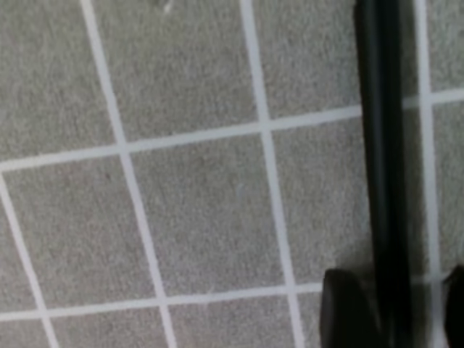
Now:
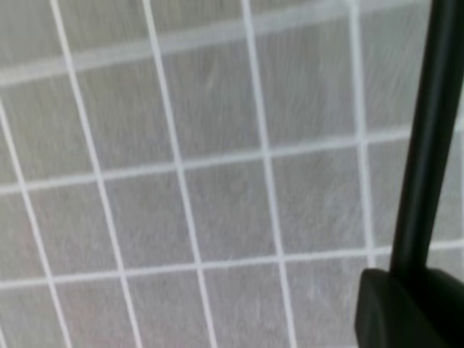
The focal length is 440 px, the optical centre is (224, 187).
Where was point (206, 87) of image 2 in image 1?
[164, 7]
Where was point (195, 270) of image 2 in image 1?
[156, 309]
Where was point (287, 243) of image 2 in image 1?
[301, 267]
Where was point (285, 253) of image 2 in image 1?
[295, 282]
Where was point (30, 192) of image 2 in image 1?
out of view
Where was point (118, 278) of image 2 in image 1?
[39, 320]
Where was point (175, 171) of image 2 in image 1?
[117, 155]
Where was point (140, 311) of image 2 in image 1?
out of view
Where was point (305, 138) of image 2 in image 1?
[335, 95]
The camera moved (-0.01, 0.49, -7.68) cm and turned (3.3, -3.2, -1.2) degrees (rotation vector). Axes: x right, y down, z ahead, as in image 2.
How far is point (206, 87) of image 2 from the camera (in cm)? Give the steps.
Same point in image 1: (164, 7)
Lens distortion: small
With the camera's turn undone = (164, 7) rotated by (-3.3, 3.2, 1.2) degrees = (193, 36)
Parallax in y = 36 - 87 = -51 px
Pixels from centre = 36 - 187 = -151 px
Depth = (focal length * move down - pixels from centre * move ahead) / parallax = (440 * 0.49 - (-151) * (-7.68)) / (-51) = (215.6 - 1159.68) / (-51) = -944.08 / (-51) = 18.5 cm
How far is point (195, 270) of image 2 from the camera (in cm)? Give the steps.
Same point in image 1: (156, 309)
Lens distortion: small
With the camera's turn undone = (156, 309) rotated by (-3.3, 3.2, 1.2) degrees = (177, 335)
Parallax in y = 335 - 270 = 65 px
Pixels from centre = 335 - 187 = 148 px
Depth = (focal length * move down - pixels from centre * move ahead) / parallax = (440 * 0.49 - 148 * (-7.68)) / 65 = (215.6 - (-1136.64)) / 65 = 1352.24 / 65 = 20.8 cm
